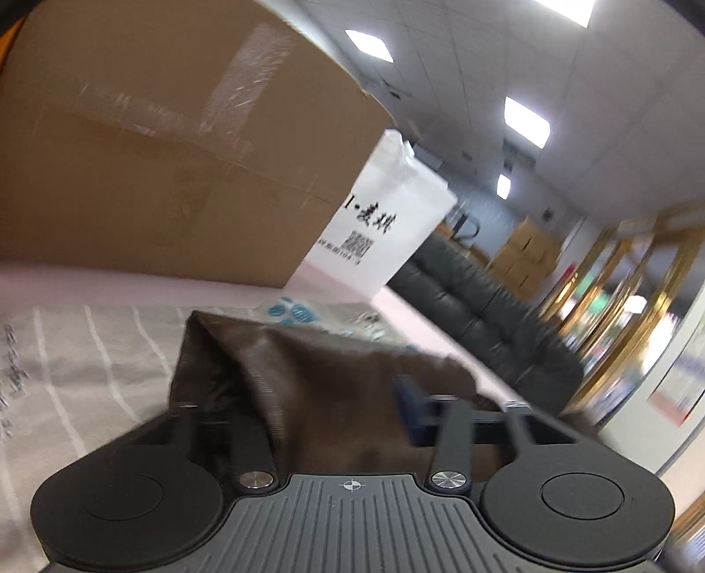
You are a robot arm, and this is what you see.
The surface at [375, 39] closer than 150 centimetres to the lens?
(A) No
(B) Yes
(A)
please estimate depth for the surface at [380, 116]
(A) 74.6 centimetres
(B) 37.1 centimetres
(B)
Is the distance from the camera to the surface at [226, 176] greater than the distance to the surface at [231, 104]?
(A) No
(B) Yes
(B)
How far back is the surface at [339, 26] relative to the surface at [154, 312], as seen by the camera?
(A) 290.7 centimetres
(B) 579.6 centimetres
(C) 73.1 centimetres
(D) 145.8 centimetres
(A)
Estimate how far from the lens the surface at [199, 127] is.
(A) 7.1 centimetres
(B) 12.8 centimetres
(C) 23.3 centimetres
(C)
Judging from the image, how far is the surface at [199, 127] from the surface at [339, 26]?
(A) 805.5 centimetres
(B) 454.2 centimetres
(B)
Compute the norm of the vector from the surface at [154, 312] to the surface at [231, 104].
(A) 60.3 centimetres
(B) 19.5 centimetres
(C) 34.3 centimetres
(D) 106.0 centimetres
(B)
